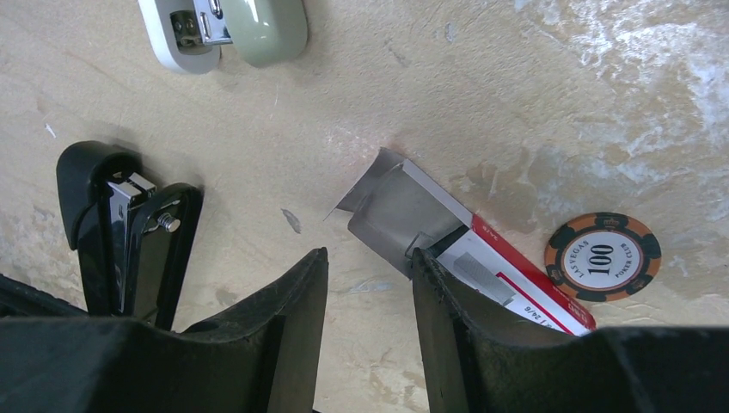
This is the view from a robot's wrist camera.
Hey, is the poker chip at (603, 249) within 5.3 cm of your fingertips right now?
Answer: nope
